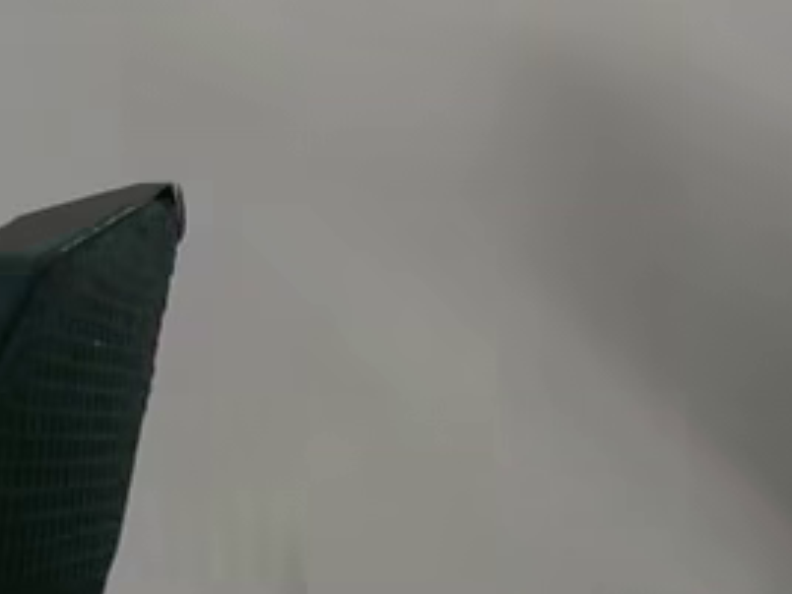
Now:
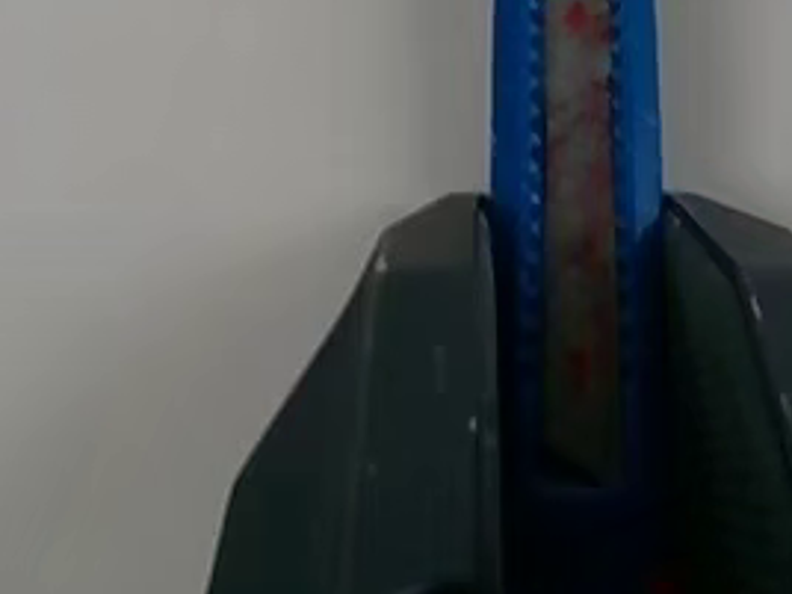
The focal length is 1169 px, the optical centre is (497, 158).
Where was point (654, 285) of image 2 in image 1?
moved
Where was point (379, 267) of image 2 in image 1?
on the gripper
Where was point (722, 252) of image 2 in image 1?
on the gripper
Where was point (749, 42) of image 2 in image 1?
out of view
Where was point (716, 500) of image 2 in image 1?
on the gripper
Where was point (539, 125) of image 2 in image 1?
out of view
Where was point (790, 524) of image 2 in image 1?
on the gripper
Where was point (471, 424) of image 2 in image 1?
on the gripper
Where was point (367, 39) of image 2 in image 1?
out of view
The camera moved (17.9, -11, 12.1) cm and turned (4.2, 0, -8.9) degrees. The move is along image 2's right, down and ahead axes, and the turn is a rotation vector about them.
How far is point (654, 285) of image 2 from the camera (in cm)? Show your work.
Same point in image 1: it moved, so can't triangulate
Depth by eye ≈ 8.8 cm
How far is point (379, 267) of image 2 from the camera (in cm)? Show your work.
Same point in image 1: it moves with the camera, so can't triangulate
Depth by eye ≈ 7.9 cm
